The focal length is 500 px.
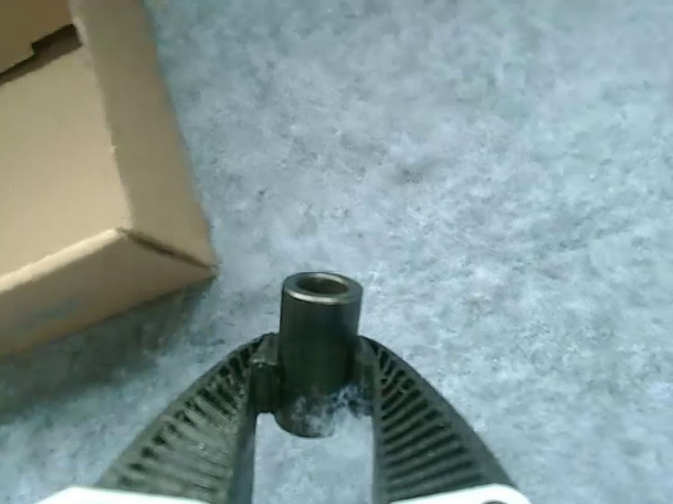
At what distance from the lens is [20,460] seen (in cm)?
18.3

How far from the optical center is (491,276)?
0.155 meters

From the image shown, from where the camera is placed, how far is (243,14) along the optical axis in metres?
0.204

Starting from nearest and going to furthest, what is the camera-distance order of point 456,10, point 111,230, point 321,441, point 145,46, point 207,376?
point 207,376
point 111,230
point 321,441
point 456,10
point 145,46

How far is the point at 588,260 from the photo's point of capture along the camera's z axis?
0.148 m

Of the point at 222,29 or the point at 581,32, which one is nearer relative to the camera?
the point at 581,32

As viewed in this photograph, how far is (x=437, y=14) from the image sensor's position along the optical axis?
180 mm

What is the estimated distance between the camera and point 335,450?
6.10 inches

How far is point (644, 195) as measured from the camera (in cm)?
14.8

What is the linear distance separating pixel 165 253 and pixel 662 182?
151 mm

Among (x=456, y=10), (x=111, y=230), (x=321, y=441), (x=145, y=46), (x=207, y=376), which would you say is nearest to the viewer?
(x=207, y=376)

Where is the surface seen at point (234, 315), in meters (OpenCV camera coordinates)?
(-0.035, 0.022, 0.175)

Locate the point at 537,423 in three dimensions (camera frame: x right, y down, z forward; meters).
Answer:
(0.058, 0.049, 0.142)

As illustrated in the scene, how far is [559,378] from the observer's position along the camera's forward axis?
14.3 cm

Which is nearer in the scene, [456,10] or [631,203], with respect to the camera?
[631,203]

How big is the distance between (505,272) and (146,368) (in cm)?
12.7

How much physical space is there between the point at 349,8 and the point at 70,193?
0.434 feet

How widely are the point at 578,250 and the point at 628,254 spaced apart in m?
0.013

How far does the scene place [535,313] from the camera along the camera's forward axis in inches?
5.86

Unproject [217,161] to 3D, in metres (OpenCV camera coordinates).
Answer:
(-0.045, -0.034, 0.191)

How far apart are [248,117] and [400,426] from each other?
13.7cm

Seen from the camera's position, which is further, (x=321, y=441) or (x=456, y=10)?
(x=456, y=10)
